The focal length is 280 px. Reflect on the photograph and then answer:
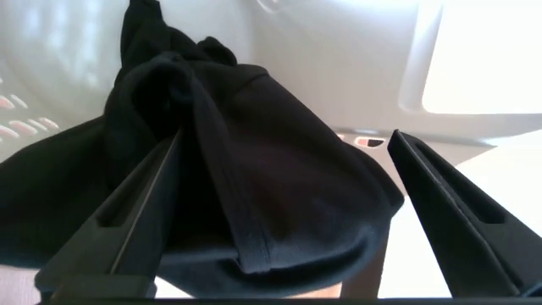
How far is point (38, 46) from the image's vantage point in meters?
0.31

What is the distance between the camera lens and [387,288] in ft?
1.79

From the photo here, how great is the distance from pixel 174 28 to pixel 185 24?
0.061ft

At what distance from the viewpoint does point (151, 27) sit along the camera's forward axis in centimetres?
35.8

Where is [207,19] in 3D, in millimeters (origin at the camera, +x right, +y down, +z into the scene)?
(-93, -201, 410)

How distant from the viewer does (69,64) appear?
332 millimetres

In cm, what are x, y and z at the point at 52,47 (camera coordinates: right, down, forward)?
(-25.7, -12.5, 32.1)

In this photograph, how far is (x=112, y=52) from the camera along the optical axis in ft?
1.17

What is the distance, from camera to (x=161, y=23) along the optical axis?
0.37 m

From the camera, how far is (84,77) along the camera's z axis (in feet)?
1.12

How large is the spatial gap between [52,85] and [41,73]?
1.6 cm

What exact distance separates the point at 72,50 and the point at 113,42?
0.05 meters

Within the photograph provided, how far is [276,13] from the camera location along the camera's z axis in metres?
0.38

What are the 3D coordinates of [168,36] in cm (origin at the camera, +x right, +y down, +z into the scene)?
(-13.9, -16.0, 37.2)

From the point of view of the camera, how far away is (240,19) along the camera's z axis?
416 mm

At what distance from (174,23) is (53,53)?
0.16 m
